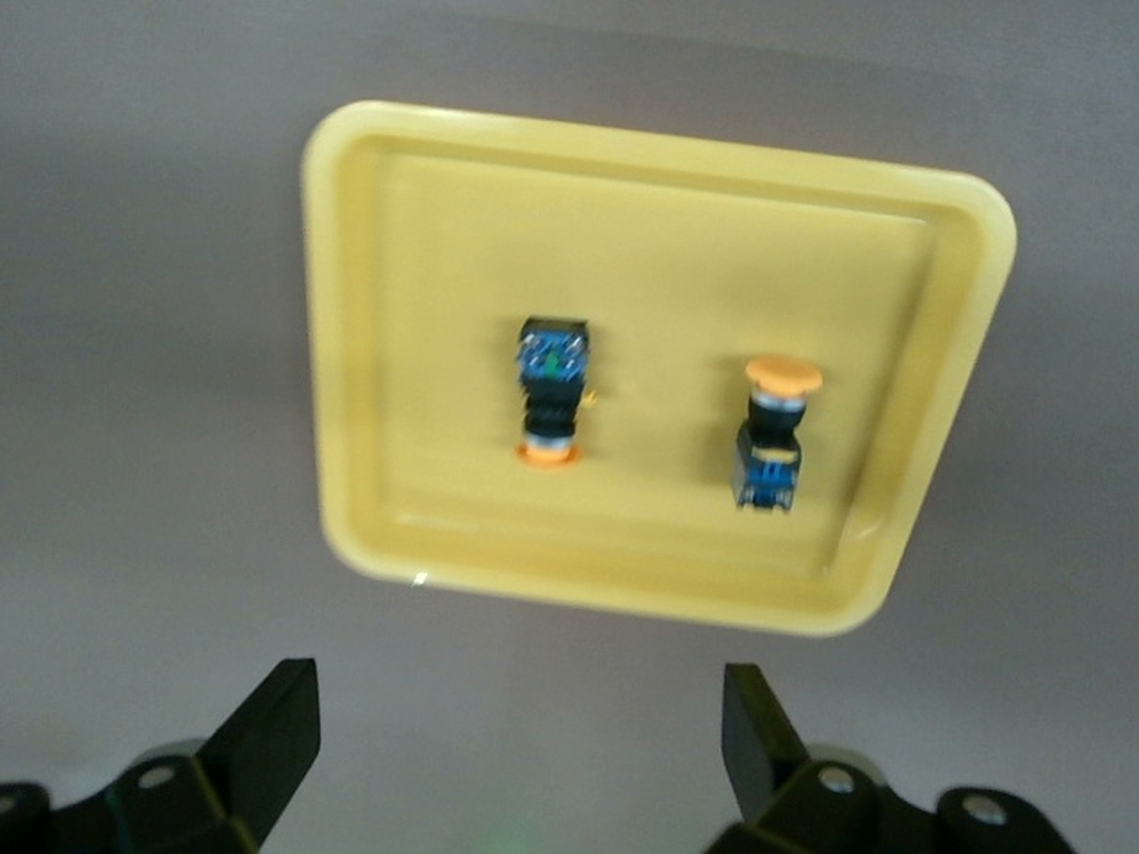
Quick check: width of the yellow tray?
33.2 centimeters
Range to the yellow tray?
35.0 centimeters
